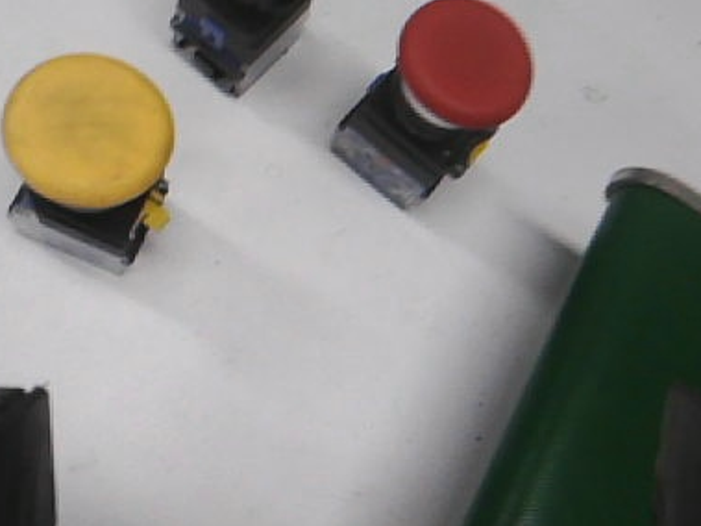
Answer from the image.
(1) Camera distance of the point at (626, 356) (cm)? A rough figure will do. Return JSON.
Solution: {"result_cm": 23}
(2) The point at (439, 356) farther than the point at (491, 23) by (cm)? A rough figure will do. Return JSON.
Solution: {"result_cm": 5}
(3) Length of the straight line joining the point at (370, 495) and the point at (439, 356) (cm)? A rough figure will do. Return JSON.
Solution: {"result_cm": 5}
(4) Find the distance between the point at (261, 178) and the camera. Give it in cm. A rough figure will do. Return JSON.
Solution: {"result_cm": 29}
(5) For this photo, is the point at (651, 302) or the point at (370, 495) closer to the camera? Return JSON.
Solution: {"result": "point at (651, 302)"}
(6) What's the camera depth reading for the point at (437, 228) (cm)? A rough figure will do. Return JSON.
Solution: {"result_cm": 30}
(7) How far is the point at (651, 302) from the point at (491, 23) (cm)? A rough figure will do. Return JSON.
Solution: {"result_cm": 9}
